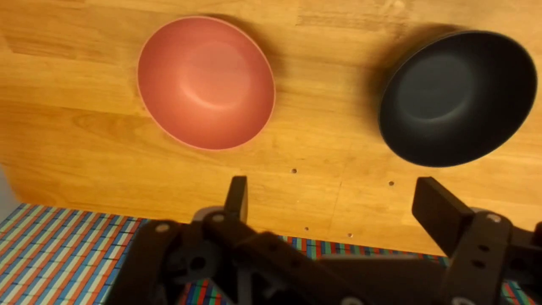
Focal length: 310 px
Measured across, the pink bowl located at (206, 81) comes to 0.171 m.
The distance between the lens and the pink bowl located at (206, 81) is 0.445 m.
